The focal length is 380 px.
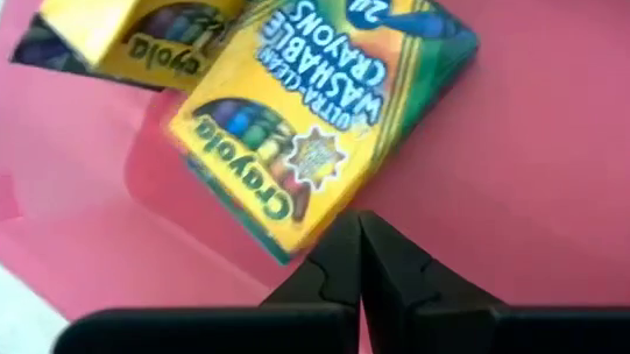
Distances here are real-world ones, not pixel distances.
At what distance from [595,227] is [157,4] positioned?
0.530 ft

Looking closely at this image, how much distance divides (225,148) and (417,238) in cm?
8.1

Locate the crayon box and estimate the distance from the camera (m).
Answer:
(303, 229), 0.121 m

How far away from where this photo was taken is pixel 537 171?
13.5cm

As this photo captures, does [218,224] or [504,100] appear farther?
[218,224]

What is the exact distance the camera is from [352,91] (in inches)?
4.67

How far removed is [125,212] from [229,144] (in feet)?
0.33

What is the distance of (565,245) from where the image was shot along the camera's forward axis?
133 millimetres

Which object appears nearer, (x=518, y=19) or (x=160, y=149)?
(x=518, y=19)

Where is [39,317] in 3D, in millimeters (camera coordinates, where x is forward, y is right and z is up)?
(218, -154, -78)

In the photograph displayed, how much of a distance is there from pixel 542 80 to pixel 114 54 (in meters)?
0.14

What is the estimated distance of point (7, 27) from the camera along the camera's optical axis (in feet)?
0.72

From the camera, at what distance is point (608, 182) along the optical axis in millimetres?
128

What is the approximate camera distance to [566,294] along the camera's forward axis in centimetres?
13.3

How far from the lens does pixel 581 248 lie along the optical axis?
5.17 inches

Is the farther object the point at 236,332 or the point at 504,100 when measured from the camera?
the point at 504,100

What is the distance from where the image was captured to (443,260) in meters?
0.15

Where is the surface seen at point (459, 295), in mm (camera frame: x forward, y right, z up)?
(61, 23, -19)
